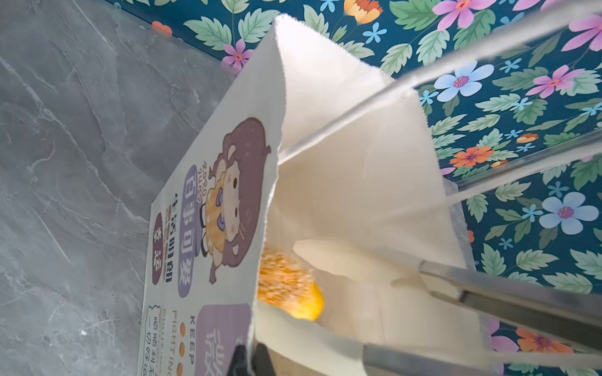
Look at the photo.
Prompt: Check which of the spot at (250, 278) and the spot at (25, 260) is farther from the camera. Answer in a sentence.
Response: The farther one is the spot at (25, 260).

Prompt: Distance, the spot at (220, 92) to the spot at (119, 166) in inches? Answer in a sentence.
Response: It's about 8.1 in.

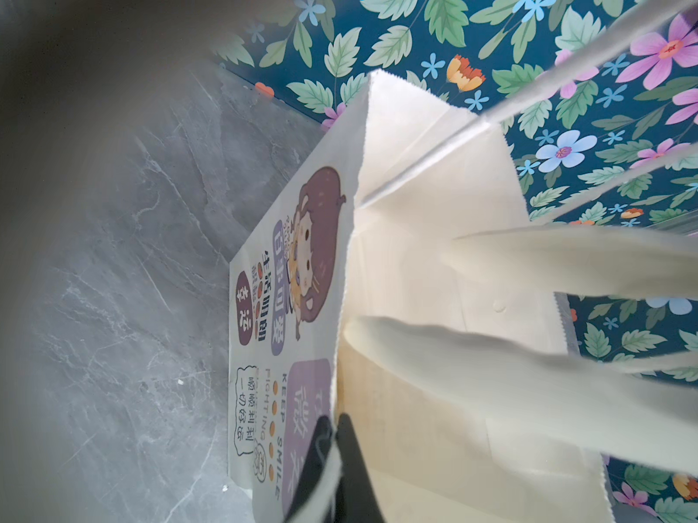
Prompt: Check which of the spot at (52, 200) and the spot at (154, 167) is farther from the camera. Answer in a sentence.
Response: The farther one is the spot at (154, 167).

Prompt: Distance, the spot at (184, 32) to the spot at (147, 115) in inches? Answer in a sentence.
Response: It's about 6.1 in.

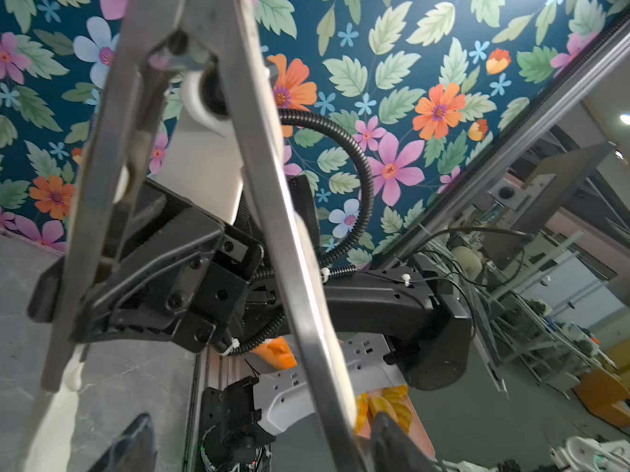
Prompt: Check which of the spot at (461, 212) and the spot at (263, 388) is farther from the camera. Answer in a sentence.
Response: The farther one is the spot at (461, 212).

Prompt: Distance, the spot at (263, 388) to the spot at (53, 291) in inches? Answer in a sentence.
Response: It's about 15.0 in.

